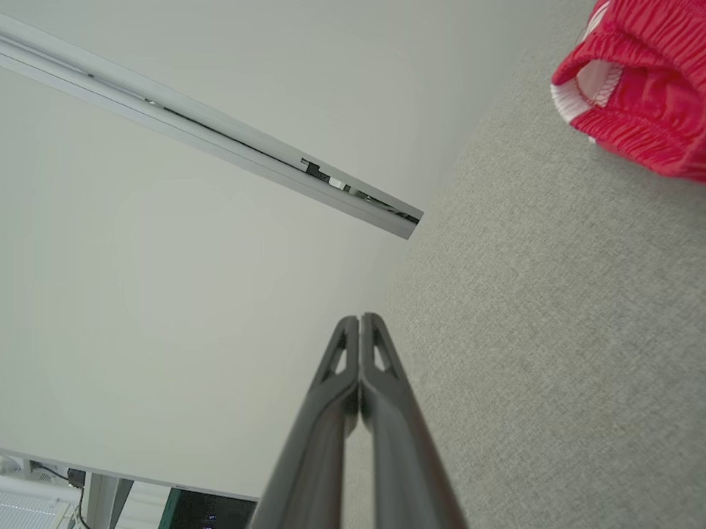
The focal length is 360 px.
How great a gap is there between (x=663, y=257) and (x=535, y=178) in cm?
11.1

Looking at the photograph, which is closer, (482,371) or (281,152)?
(482,371)

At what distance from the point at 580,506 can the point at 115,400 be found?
3.427ft

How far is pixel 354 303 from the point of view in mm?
796

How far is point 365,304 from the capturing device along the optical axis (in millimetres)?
789

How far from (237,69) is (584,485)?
2.221 feet

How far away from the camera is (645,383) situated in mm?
132

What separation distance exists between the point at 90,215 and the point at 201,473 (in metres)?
0.779

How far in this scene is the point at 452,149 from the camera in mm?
674

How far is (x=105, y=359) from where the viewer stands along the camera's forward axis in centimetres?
82.8

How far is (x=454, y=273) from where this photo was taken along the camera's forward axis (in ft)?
0.933

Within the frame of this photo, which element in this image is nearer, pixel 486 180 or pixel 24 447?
pixel 486 180

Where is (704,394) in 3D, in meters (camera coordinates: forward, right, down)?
(0.114, 0.119, 0.044)

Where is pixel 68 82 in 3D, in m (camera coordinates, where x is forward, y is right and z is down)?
(0.595, -0.457, -0.292)

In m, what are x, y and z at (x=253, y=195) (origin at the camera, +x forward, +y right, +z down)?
(0.690, -0.186, -0.128)

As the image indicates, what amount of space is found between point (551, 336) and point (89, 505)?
5.072ft

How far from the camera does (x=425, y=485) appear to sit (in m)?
0.053

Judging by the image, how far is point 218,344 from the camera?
825 mm

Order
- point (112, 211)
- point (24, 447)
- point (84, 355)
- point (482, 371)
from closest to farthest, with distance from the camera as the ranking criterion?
point (482, 371)
point (112, 211)
point (84, 355)
point (24, 447)

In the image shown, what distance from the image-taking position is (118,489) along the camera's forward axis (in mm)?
1191

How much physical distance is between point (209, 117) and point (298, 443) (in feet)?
2.226

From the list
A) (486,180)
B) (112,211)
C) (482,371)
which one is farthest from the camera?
(112,211)

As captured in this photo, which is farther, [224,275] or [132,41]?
[224,275]
